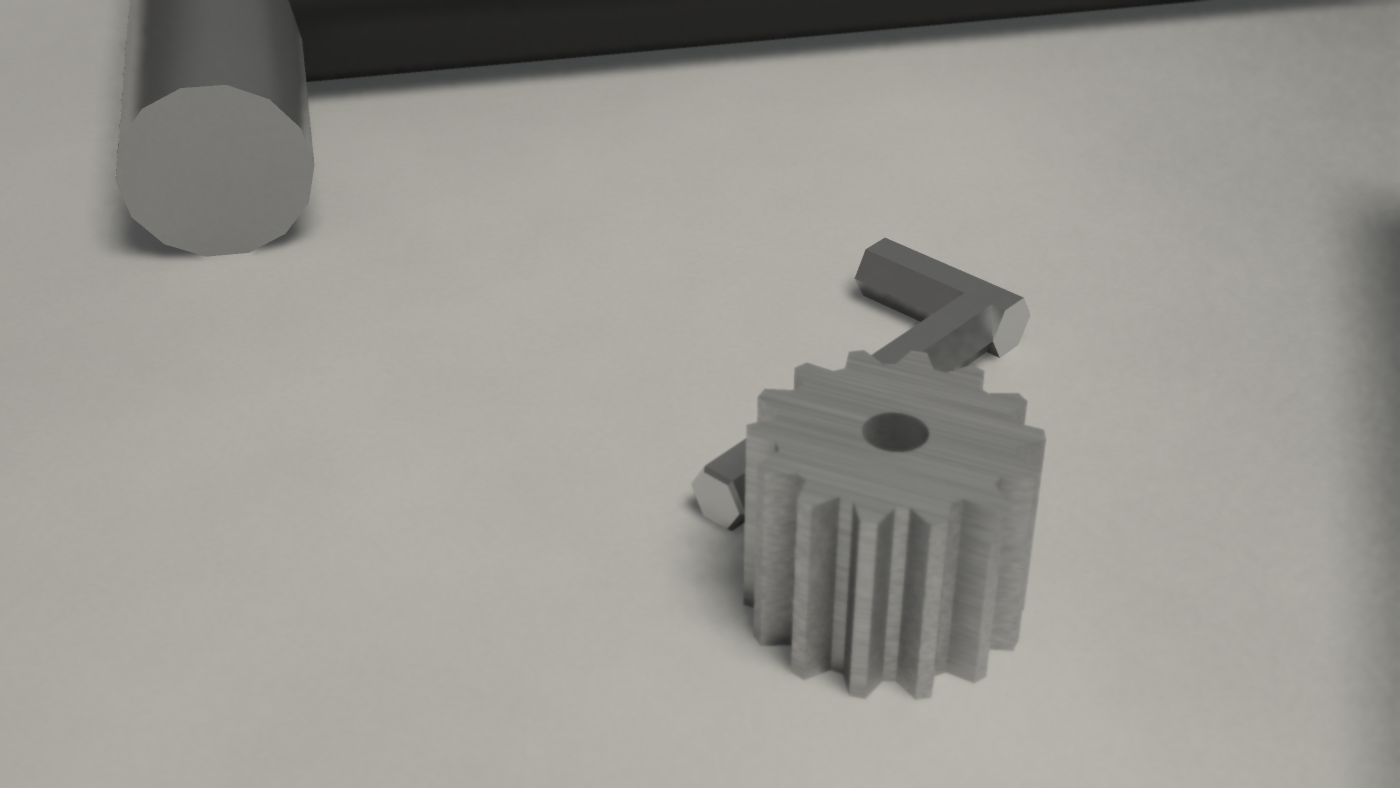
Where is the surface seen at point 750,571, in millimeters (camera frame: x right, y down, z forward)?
(5, 19, 208)

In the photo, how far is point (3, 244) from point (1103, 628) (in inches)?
6.53

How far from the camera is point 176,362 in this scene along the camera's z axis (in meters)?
0.250

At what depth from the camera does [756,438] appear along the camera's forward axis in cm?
19.7

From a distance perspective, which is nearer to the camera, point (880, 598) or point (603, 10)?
point (880, 598)

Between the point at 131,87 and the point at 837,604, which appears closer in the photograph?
the point at 837,604

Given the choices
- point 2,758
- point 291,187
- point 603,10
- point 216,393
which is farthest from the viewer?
point 603,10

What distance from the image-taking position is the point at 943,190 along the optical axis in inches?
11.34

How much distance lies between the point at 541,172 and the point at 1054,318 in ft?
0.273

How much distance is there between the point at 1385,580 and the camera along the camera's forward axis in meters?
0.215

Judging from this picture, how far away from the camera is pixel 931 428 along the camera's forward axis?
0.651ft

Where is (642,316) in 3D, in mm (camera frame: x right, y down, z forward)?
(-8, -11, 259)

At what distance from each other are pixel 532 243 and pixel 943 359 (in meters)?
0.067

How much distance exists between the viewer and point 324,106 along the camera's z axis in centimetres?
31.1

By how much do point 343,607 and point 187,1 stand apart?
0.113 meters

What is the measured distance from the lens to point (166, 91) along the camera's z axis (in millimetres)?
258

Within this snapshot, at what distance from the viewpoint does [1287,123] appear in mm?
306

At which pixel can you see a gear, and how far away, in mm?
[889,521], 188 mm
